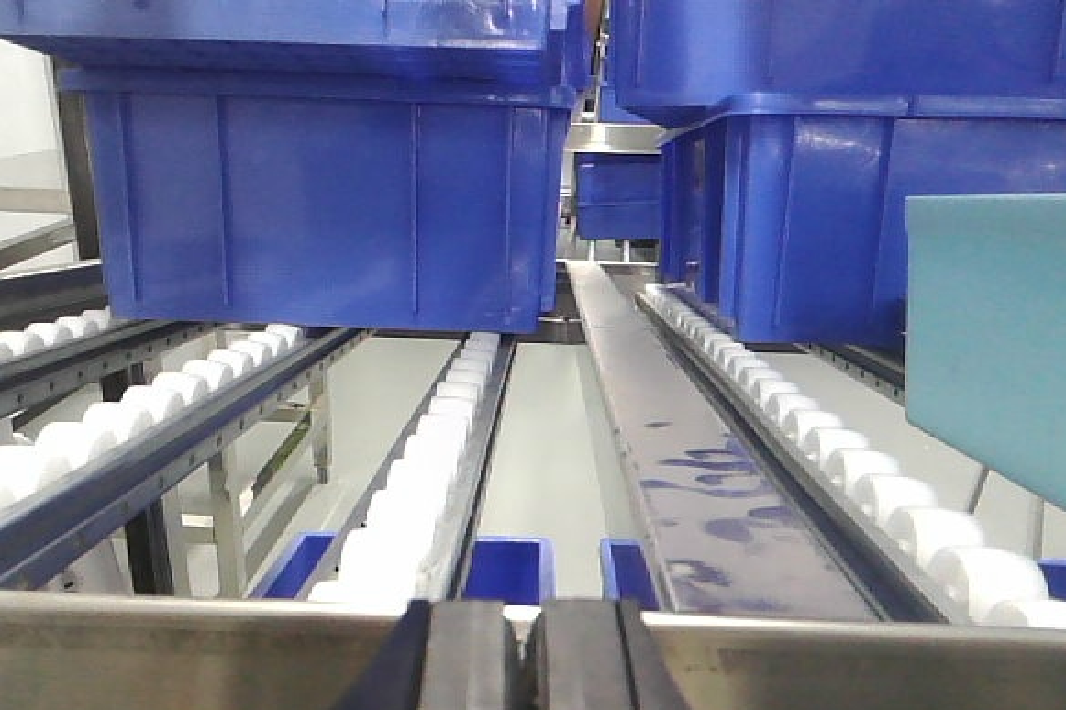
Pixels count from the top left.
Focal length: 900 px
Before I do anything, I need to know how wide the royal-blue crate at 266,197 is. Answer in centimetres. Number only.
17.3
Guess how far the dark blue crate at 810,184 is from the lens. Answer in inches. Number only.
24.0
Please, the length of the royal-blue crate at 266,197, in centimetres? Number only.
32.9
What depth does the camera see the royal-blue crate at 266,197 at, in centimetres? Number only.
65.2
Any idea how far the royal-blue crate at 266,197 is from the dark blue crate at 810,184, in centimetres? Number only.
37.7
